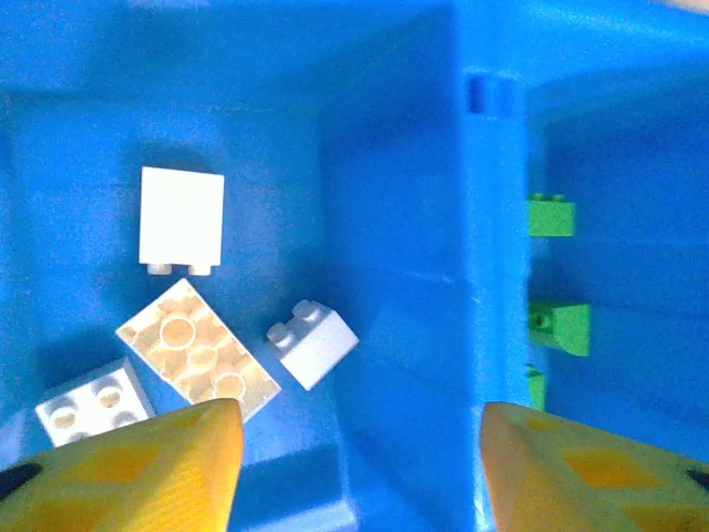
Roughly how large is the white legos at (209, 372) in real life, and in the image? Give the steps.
Physical size ≈ 6.4 cm
Edges: (149, 304), (250, 418)
Apparent size = √((250 - 149)² + (418 - 304)²) = 152 px
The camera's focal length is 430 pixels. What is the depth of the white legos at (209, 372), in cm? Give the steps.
Depth = focal length · physical size / apparent size = 430 · 6.4 / 152 = 18.1 cm
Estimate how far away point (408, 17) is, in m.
0.12
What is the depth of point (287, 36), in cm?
13.4
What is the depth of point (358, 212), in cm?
18.0
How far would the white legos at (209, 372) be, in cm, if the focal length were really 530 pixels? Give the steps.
Depth = focal length · physical size / apparent size = 530 · 6.4 / 152 = 22.3 cm
